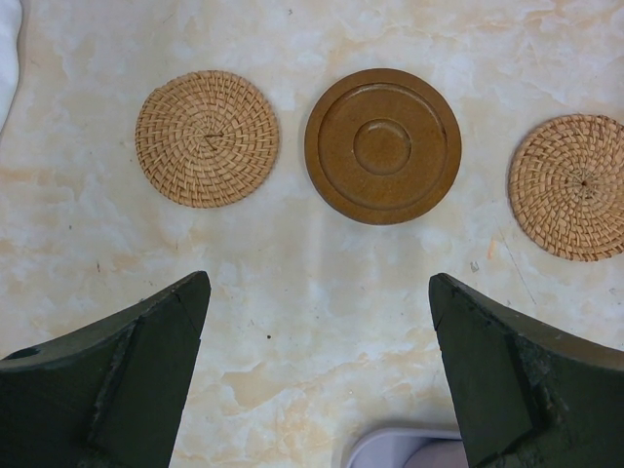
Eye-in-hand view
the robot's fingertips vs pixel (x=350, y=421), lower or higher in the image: higher
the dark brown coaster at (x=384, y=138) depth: 0.267 m
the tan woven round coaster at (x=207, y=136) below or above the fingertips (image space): above
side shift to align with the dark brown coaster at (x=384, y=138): right by 0.045 m
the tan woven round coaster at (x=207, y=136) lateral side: left
